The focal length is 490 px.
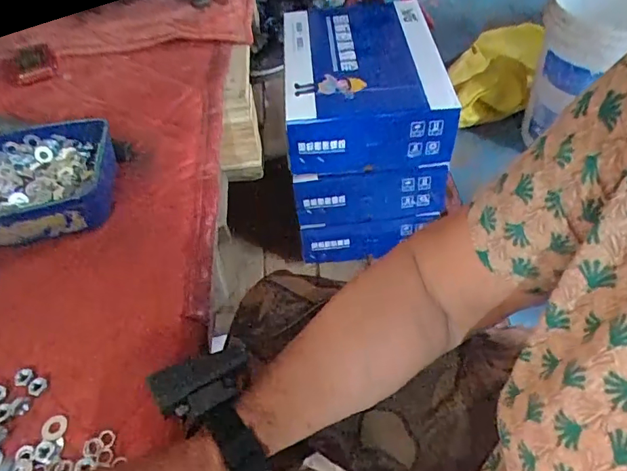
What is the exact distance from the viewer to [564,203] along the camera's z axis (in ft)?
0.938

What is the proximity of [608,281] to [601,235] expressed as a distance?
0.027m

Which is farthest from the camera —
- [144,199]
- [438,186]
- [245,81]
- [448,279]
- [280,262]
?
[280,262]

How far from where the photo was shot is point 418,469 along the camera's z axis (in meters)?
0.454

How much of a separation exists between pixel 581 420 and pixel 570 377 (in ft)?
0.071

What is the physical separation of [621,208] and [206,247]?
419 millimetres

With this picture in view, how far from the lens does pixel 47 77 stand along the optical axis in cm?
78.3

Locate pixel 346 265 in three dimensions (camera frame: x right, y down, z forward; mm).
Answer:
(74, 66, 1108)

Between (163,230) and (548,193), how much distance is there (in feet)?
1.297

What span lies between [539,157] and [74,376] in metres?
0.427

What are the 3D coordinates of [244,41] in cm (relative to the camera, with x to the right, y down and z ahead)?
(-12.2, -34.1, 85.7)

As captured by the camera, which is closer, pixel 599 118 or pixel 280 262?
pixel 599 118

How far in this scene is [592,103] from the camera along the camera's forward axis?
0.270m

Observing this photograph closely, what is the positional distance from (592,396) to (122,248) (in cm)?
45.0

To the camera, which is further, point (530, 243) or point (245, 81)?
point (245, 81)

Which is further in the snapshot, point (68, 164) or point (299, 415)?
point (68, 164)

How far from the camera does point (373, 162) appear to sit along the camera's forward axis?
0.870 m

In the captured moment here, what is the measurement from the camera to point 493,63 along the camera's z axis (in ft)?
4.313

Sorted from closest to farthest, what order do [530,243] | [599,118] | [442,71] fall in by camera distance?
1. [599,118]
2. [530,243]
3. [442,71]

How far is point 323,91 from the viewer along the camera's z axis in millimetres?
857

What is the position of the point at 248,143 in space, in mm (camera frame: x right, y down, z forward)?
(-107, -151, 798)

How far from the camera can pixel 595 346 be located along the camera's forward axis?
0.840 feet

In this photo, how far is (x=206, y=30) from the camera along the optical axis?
832 mm
